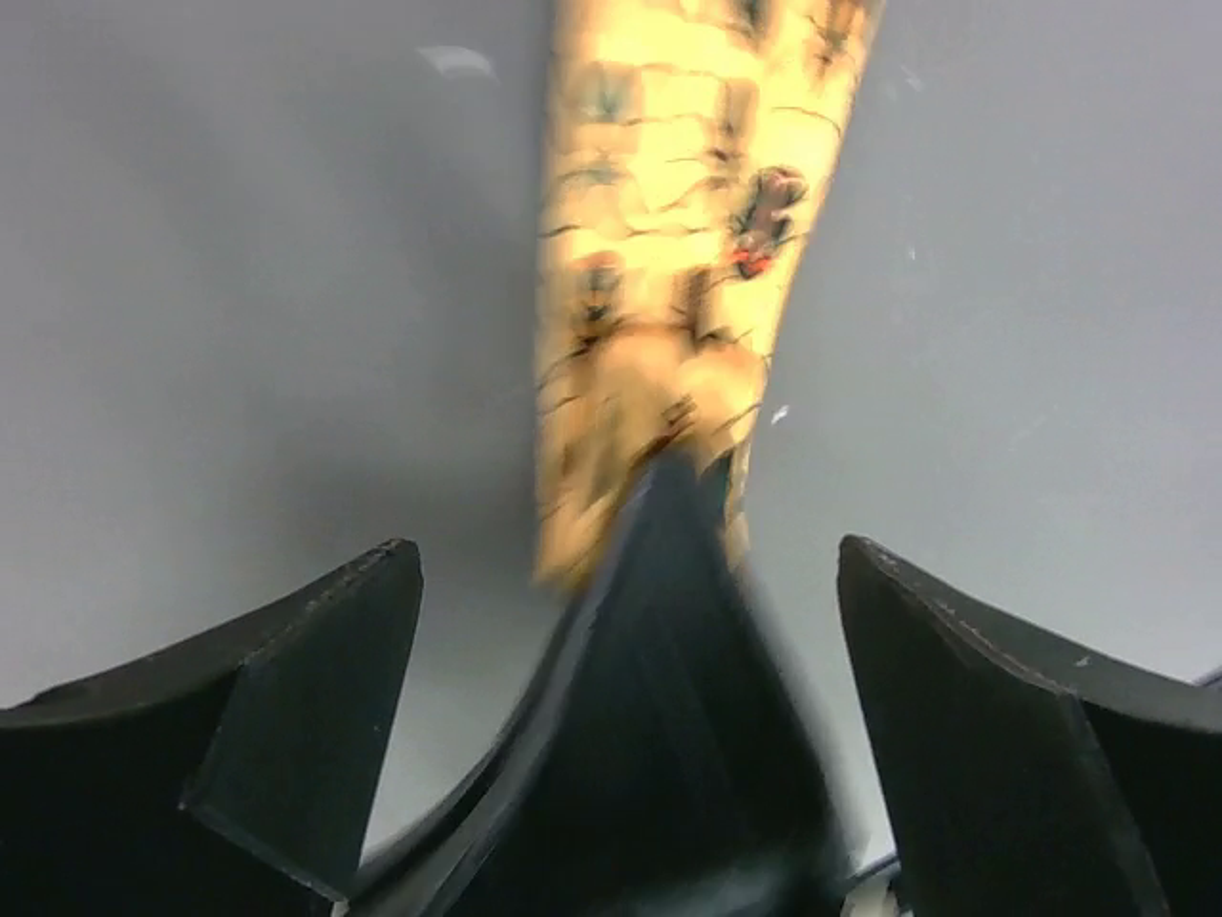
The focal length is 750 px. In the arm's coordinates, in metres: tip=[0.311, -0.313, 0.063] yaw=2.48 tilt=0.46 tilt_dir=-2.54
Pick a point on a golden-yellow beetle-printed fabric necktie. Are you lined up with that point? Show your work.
Golden-yellow beetle-printed fabric necktie: at (697, 113)
Where the gripper would land: (598, 454)
Gap right in the image ~ 0.019 m
Gap up in the image ~ 0.081 m
Image right, in the arm's axes = (cos(yaw), sin(yaw)) = (cos(2.48), sin(2.48)) = (-0.789, 0.614)
Image up, in the arm's axes = (-sin(yaw), cos(yaw)) = (-0.614, -0.789)
Move = gap right * image right + gap up * image up = 0.019 * (-0.789, 0.614) + 0.081 * (-0.614, -0.789) = (-0.065, -0.052) m
New position = tip + move = (0.311, -0.313) + (-0.065, -0.052) = (0.246, -0.365) m
Length of the move = sqrt((-0.065)**2 + (-0.052)**2) = 0.083 m
Lined up (within 0.02 m)? 0.083 >= 0.02, so no
